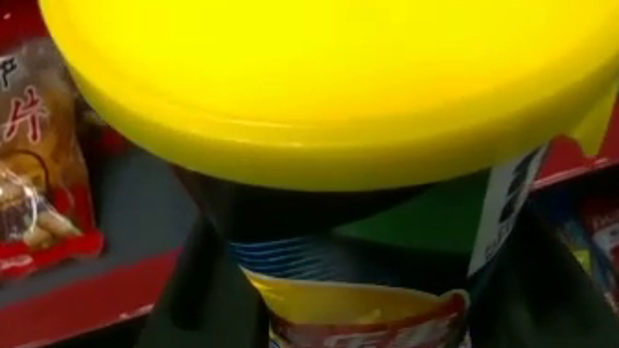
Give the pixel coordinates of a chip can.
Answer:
(354, 15)

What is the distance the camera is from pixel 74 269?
0.468m

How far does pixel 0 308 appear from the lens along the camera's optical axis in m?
0.472

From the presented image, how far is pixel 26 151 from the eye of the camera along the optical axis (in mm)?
493

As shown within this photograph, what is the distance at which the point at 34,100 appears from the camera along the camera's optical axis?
0.510m

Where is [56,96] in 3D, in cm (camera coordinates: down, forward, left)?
(-6.7, 52.0, 21.9)

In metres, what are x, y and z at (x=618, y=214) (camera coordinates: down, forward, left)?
(0.053, 0.766, -0.400)

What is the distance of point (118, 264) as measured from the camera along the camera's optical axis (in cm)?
44.8

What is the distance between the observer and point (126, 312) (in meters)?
0.456

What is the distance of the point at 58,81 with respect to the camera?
1.739ft

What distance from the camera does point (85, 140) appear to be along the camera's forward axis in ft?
1.910

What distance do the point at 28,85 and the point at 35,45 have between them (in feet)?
0.143
